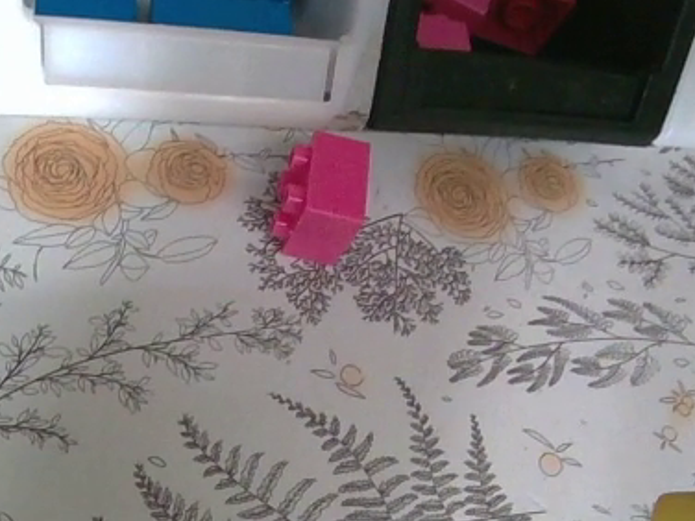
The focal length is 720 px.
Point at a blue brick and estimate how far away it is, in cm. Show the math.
Location: (178, 6)
Endpoints: (151, 4), (291, 18)
Size in the image = √((291 - 151)² + (18 - 4)²) = 141 px
Actual size ≈ 4.7 cm
Depth = focal length · actual size / size in the image = 720 · 4.7 / 141 = 24.0 cm
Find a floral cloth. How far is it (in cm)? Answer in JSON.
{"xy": [219, 475], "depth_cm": 21.1}
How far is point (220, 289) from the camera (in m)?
0.237
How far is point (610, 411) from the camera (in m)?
0.253
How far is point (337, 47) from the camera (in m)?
0.225
